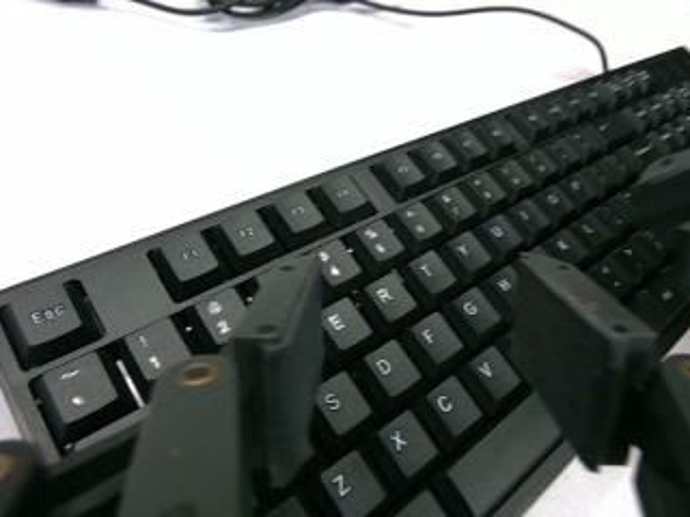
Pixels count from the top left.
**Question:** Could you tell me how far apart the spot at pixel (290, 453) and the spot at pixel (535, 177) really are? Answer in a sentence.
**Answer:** I'd say 6.6 in.

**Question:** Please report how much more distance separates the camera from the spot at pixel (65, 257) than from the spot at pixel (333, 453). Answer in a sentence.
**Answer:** That's about 1.2 in.

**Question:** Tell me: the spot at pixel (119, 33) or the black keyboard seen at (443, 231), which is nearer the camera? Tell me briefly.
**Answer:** The black keyboard seen at (443, 231), I think.

